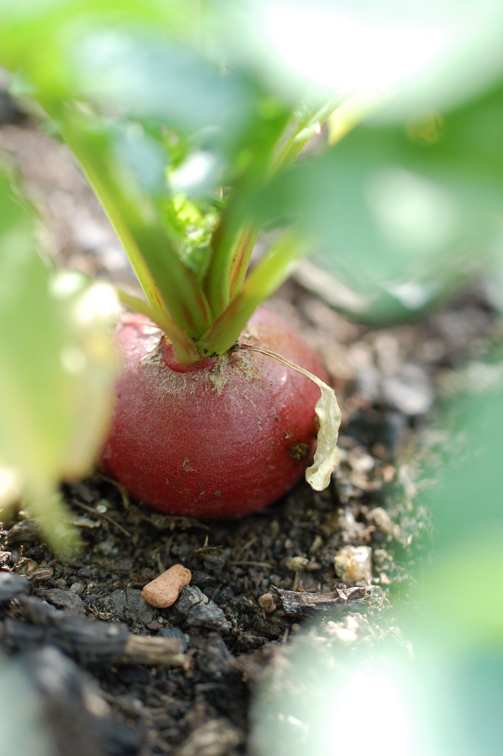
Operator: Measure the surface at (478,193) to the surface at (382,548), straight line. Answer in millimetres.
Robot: 59 millimetres
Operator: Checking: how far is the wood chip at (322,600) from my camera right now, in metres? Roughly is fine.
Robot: 0.10 metres
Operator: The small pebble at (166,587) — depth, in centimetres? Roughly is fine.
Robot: 10 centimetres
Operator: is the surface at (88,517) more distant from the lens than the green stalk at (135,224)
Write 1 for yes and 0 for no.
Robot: 1
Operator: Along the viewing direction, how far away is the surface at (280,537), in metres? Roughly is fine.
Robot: 0.12 metres
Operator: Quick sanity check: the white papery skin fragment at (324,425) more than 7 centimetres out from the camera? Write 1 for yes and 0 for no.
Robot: 1
